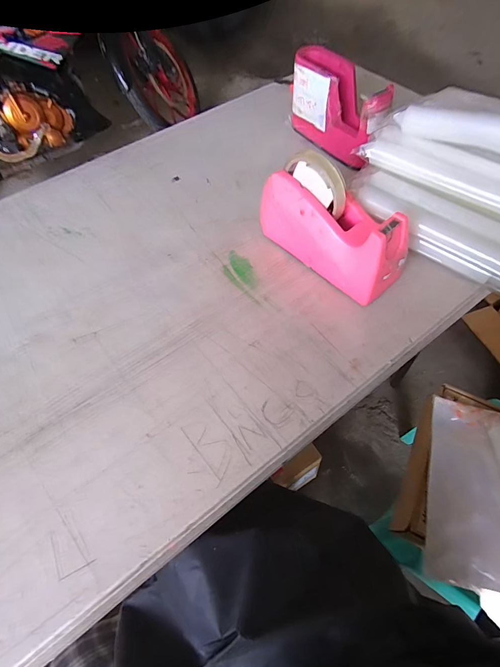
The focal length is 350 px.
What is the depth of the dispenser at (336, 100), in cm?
54.2
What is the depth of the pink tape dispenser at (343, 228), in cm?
42.5
